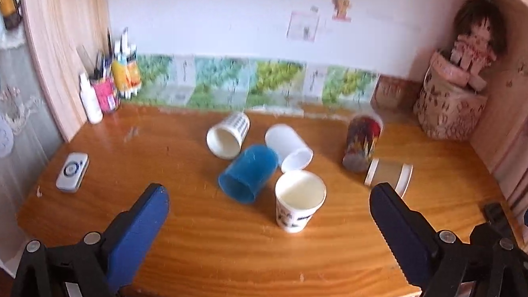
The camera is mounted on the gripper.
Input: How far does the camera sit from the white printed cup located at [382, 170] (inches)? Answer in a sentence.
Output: The white printed cup located at [382, 170] is at a depth of 16.5 inches.
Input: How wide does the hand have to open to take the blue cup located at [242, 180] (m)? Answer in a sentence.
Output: The blue cup located at [242, 180] is roughly 0.065 meters across.
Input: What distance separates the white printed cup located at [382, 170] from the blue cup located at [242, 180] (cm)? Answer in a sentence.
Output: The segment joining the white printed cup located at [382, 170] and the blue cup located at [242, 180] has a length of 25.9 centimeters.
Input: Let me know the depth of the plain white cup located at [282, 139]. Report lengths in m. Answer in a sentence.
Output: The distance between the lens and the plain white cup located at [282, 139] is 0.474 meters.
